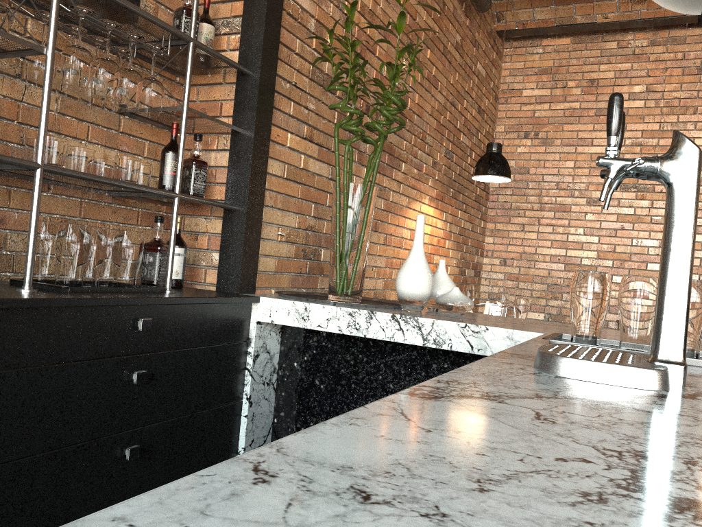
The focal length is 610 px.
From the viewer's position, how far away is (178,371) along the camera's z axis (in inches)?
83.9

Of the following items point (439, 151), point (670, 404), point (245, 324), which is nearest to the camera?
point (670, 404)

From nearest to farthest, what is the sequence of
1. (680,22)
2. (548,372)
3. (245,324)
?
(548,372)
(245,324)
(680,22)

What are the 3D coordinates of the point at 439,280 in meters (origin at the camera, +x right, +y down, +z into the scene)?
(0.38, 0.07, 2.60)

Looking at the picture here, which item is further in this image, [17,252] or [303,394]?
[303,394]

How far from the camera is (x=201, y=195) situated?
8.29 feet

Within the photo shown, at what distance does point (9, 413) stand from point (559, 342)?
143cm

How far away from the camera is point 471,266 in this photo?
5.90 meters

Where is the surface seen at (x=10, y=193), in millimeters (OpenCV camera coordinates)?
(-1141, -236, 2038)

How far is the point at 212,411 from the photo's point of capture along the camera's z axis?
2318 mm

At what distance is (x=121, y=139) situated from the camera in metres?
2.43

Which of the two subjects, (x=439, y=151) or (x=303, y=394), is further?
(x=439, y=151)

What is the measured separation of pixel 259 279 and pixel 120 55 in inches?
41.1

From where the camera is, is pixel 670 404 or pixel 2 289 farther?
pixel 2 289

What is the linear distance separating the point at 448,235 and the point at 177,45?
128 inches

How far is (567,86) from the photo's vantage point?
601 centimetres

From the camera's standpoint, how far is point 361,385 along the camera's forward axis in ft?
8.15

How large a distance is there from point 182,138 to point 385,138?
2.75 ft

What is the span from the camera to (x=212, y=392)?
2.31 meters

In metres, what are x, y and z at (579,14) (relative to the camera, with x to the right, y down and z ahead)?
(2.09, -2.27, 5.56)

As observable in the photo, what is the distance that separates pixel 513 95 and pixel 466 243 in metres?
1.74

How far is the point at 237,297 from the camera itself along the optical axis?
7.69ft

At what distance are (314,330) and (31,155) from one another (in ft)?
4.13
